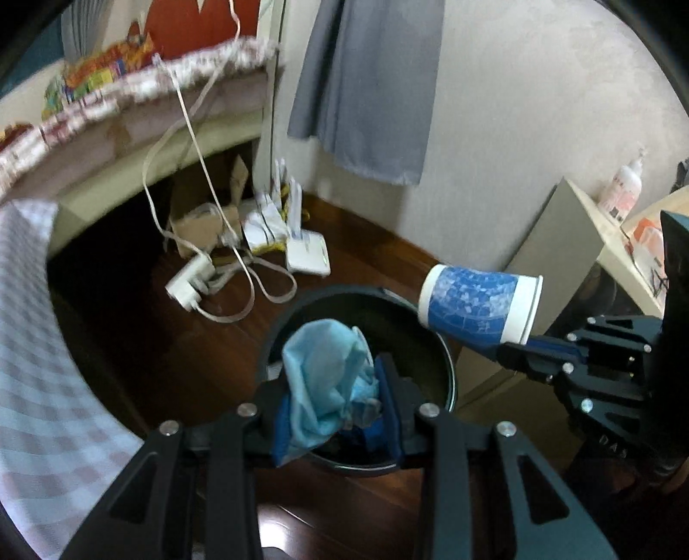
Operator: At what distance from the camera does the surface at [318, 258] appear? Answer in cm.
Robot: about 68.7cm
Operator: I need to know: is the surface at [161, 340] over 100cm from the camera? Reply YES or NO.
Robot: NO
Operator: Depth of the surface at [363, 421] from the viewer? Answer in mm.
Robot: about 97mm
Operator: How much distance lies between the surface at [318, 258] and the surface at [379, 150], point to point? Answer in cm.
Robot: about 34.9cm
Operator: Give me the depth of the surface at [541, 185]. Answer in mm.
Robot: about 399mm
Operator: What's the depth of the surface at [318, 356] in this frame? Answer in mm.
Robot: about 89mm
